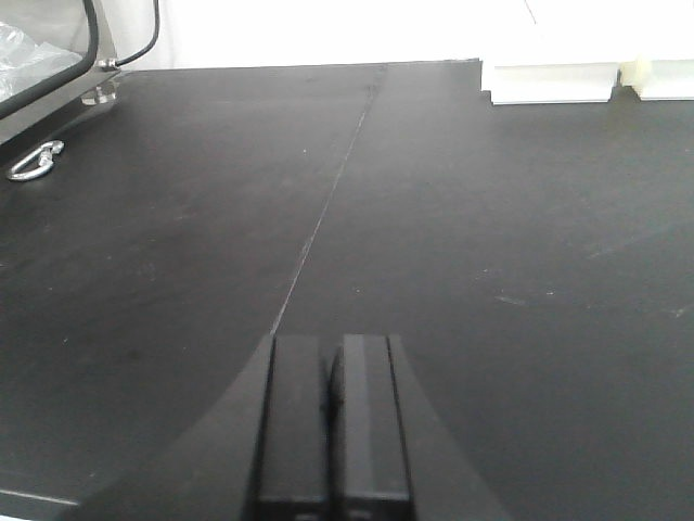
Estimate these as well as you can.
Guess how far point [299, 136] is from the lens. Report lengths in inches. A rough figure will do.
Point [299, 136] sits about 25in away.

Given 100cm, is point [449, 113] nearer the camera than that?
Yep

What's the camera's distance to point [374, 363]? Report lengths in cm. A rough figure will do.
I'd say 10cm.

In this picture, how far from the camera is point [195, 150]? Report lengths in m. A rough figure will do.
Estimated at 0.62m.

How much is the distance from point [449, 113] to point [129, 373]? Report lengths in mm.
My estimate is 468mm.

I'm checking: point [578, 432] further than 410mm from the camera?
Nope

